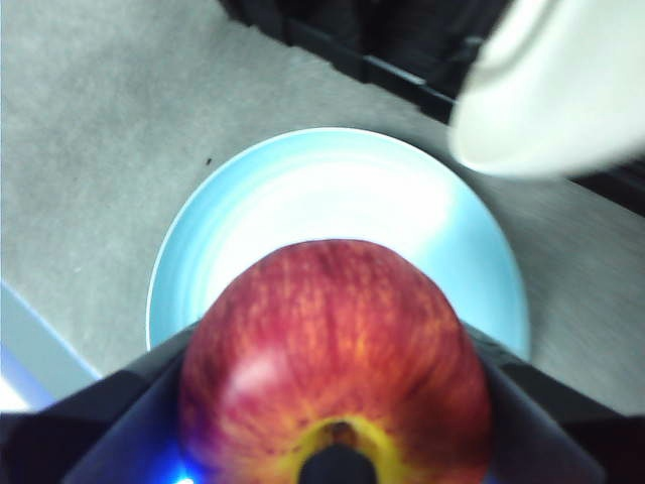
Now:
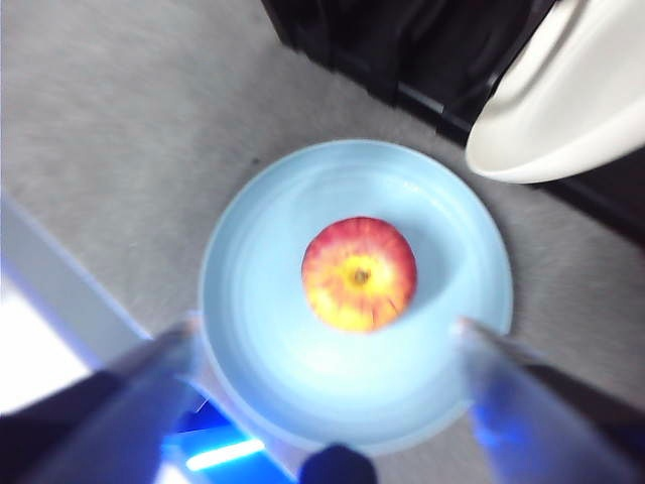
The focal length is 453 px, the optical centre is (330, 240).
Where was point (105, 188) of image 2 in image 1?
[43, 205]
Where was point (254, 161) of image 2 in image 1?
[207, 161]
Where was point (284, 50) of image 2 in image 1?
[233, 26]
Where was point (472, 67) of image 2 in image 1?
[456, 25]
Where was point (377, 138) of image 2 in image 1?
[348, 123]
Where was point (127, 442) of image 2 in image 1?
on the gripper
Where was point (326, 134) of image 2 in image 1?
[288, 123]
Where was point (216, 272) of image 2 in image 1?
[165, 300]
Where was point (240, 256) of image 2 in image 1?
[194, 278]
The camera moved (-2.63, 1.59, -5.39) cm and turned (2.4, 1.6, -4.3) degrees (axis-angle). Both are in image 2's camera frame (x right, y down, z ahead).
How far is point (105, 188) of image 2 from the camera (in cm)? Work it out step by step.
Same point in image 1: (43, 205)
Lens distortion: small
Without the rotation = (43, 205) rotated by (-2.4, -1.6, 4.3) degrees = (29, 201)
Shift in x = 29 - 105 = -76 px
Pixels from centre = 29 - 330 = -301 px
Depth = (focal length * move right - pixels from centre * move ahead) / shift = (453 * (-2.63) - (-301) * (-5.39)) / (-76) = (-1191.39 - 1622.39) / (-76) = -2813.78 / (-76) = 37.0 cm
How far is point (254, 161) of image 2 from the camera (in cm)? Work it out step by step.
Same point in image 1: (207, 161)
Lens distortion: small
Without the rotation = (207, 161) rotated by (-2.4, -1.6, 4.3) degrees = (200, 170)
Shift in x = 200 - 254 = -54 px
Pixels from centre = 200 - 330 = -130 px
Depth = (focal length * move right - pixels from centre * move ahead) / shift = (453 * (-2.63) - (-130) * (-5.39)) / (-54) = (-1191.39 - 700.7) / (-54) = -1892.09 / (-54) = 35.0 cm
